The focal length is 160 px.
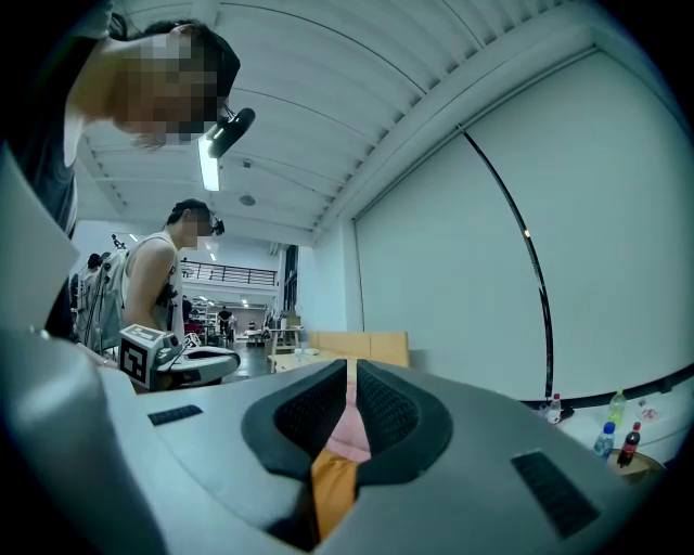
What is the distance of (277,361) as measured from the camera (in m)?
1.43

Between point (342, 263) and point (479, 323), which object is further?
point (342, 263)

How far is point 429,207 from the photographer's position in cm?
131.1

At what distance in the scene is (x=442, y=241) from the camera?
120.2 centimetres

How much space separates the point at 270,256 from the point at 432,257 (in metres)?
4.35

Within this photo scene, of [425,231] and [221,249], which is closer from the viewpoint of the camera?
[425,231]

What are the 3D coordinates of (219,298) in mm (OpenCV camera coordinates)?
(-3676, 565, 3939)

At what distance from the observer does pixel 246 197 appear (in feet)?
5.52

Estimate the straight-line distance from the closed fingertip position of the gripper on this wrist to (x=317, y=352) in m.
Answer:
1.97

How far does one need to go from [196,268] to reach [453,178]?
19.621 feet

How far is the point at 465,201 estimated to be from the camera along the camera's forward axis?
102.6 cm

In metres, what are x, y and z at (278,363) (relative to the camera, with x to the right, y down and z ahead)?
(-0.656, 0.796, 1.360)

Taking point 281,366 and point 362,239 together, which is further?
point 362,239

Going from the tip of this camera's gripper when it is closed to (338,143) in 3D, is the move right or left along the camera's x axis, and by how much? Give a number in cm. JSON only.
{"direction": "left", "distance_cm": 9.6}

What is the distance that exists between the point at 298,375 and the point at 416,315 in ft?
4.76

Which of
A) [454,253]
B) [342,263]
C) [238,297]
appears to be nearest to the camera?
[454,253]

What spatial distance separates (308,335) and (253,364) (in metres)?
1.34

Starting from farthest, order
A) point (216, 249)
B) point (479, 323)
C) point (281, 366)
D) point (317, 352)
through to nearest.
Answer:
1. point (216, 249)
2. point (317, 352)
3. point (281, 366)
4. point (479, 323)

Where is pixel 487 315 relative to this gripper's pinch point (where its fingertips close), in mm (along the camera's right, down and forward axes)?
(917, 190, 756)

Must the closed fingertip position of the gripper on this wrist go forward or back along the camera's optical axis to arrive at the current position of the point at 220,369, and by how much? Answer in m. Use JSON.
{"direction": "forward", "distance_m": 0.073}

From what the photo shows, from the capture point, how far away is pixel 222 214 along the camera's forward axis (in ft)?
7.71

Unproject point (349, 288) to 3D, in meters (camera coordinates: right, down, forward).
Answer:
(0.019, 0.128, 2.067)

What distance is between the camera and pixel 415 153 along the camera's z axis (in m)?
1.33

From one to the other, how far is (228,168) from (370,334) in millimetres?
2584

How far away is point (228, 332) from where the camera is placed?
3.76 metres

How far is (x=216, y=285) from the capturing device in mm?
3952

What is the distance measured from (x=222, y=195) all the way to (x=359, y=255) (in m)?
2.28
